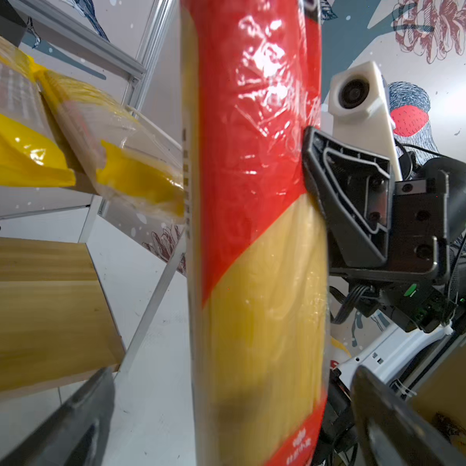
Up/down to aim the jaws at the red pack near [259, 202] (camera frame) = up
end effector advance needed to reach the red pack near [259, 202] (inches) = 1.2
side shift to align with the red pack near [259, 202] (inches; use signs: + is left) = -0.5
